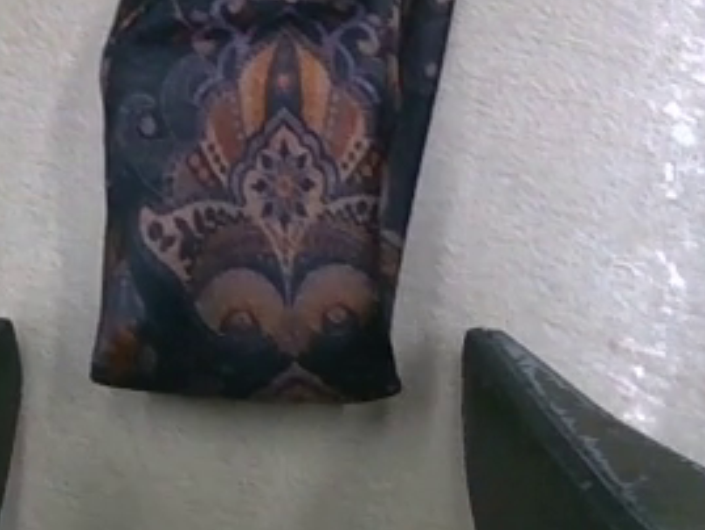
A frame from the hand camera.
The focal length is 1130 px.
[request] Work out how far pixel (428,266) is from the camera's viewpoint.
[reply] I'd say 16.0 centimeters.
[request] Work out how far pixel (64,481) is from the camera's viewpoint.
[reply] I'd say 15.3 centimeters.
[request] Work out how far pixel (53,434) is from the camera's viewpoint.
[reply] I'd say 15.4 centimeters.
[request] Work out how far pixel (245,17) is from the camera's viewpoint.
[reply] I'd say 13.4 centimeters.
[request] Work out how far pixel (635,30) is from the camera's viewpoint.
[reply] I'd say 16.4 centimeters.
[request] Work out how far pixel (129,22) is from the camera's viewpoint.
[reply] I'd say 13.9 centimeters.
